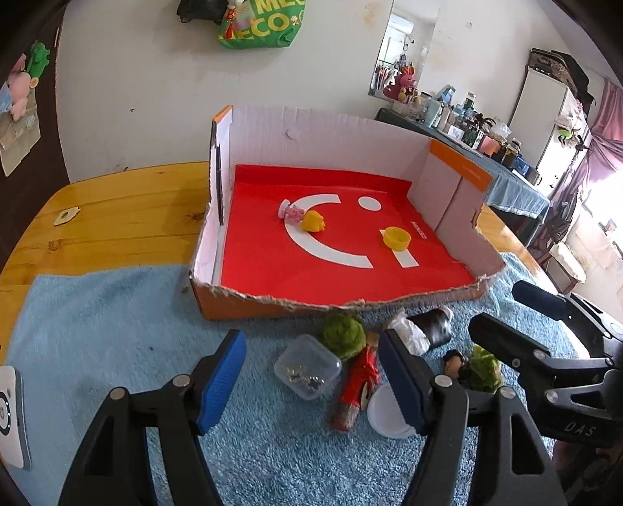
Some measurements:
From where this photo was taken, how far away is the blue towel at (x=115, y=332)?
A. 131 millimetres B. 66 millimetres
A.
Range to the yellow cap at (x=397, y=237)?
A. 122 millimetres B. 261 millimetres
B.
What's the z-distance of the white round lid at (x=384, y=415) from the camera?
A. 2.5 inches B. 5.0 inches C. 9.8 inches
B.
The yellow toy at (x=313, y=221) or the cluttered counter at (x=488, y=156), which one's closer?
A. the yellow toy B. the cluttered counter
A.
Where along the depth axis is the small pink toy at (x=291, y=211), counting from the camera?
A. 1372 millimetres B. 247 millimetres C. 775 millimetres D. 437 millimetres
B.
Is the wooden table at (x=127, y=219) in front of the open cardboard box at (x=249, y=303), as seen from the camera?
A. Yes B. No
B.
